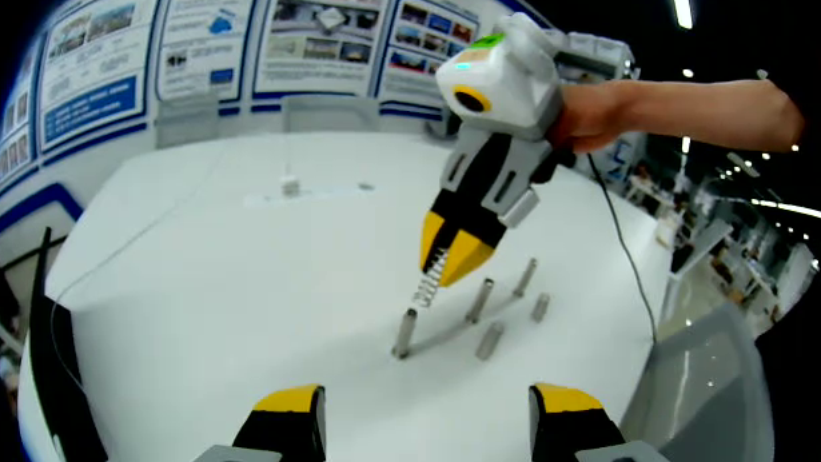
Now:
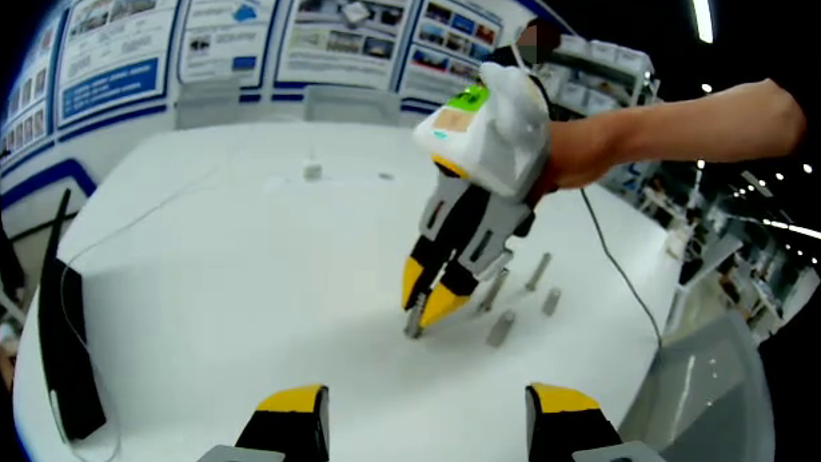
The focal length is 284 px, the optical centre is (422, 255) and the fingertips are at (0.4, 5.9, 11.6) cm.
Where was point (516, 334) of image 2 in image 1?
[505, 344]
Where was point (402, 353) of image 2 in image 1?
[392, 372]
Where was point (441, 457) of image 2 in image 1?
out of view
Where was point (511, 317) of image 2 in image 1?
[500, 327]
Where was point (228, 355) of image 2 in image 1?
[220, 384]
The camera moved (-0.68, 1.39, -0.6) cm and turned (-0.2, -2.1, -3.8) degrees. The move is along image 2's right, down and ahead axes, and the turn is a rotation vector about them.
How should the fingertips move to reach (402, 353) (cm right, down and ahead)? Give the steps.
Match in image 1: (392, 372)
Lens distortion: too large to triangulate
Depth by eye ≈ 24.8 cm
Right of the camera ≈ -1.8 cm
Down from the camera ≈ 8.9 cm
From the fingertips = (right, down, depth) - fingertips = (-1.8, 8.9, 24.8) - (0.4, 5.9, 11.6) = (-2.2, 3.0, 13.2) cm
Is that point where the fingertips would close? no
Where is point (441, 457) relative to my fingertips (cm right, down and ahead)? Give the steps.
Match in image 1: out of view, so can't triangulate
Depth by eye ≈ 17.3 cm
Right of the camera ≈ 1.4 cm
Down from the camera ≈ 15.1 cm
From the fingertips = (right, down, depth) - fingertips = (1.4, 15.1, 17.3) - (0.4, 5.9, 11.6) = (1.0, 9.2, 5.7) cm
Is that point where the fingertips would close? no
